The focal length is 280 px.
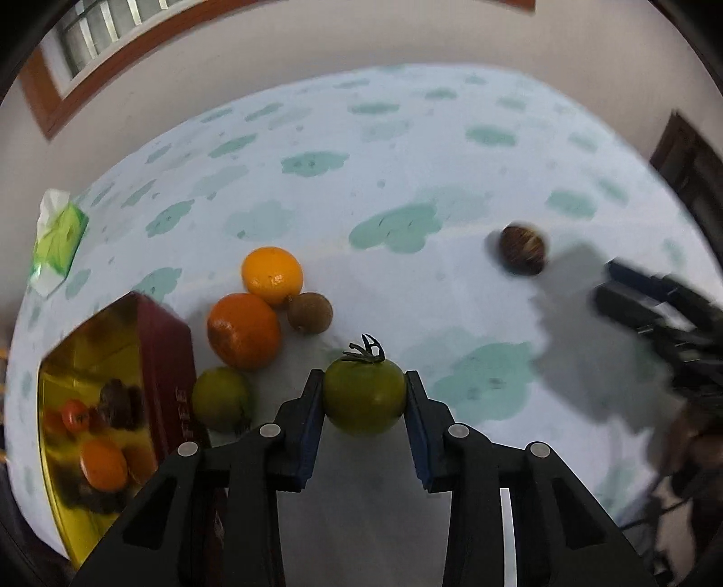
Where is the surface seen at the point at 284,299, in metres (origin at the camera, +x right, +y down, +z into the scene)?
(-0.045, -0.004, 0.153)

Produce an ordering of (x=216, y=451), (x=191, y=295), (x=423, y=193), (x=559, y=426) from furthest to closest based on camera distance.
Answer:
(x=423, y=193) → (x=191, y=295) → (x=559, y=426) → (x=216, y=451)

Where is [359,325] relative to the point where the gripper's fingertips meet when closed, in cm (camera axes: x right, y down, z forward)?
(-0.2, -2.3, 3.0)

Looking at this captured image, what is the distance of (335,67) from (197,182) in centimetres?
54.6

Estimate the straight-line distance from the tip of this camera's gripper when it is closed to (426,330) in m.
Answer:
0.049

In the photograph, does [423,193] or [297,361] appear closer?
[297,361]

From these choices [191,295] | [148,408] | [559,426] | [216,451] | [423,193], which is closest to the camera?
[216,451]

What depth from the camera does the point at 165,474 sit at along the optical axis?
51mm

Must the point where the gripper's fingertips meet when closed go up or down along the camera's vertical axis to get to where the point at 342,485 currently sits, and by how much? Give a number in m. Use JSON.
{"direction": "down", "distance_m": 0.057}

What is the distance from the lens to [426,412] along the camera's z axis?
3.48 inches

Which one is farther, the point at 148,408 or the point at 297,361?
the point at 297,361

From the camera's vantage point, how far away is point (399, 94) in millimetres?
318

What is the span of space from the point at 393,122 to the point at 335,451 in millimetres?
325

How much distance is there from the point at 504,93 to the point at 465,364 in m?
0.486

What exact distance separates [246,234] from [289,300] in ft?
0.295

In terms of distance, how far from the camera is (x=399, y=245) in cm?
18.5

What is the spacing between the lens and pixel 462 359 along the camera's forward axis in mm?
147

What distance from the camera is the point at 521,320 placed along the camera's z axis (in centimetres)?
15.4

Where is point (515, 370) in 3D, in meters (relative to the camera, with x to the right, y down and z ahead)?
(0.087, 0.037, 0.140)

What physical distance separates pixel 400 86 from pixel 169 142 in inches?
16.10

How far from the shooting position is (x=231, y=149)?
27.8cm

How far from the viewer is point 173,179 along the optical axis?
10.57 inches

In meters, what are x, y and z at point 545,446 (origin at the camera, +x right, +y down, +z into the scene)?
(0.055, 0.043, 0.063)

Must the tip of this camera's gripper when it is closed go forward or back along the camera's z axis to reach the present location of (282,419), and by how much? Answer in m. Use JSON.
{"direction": "back", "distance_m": 0.046}

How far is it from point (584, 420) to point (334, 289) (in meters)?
0.182

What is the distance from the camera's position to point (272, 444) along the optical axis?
0.070 m
